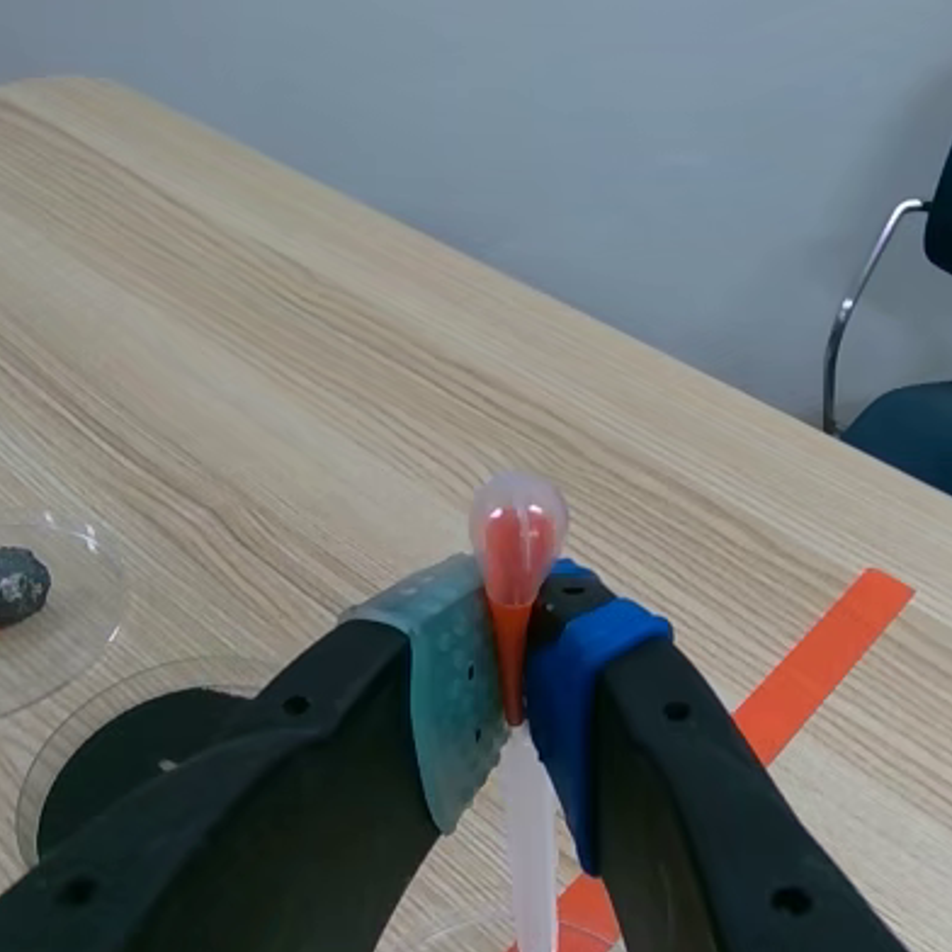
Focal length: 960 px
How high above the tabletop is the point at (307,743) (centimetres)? Approximately 18.4 cm.
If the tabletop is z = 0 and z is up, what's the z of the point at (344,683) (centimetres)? Approximately 18.1 cm.
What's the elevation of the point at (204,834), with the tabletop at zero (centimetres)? Approximately 18.9 cm.
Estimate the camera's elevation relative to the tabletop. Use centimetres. Approximately 24.8 cm.
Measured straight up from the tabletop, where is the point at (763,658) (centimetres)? Approximately 0.0 cm.
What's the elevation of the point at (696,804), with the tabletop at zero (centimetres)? Approximately 18.5 cm.
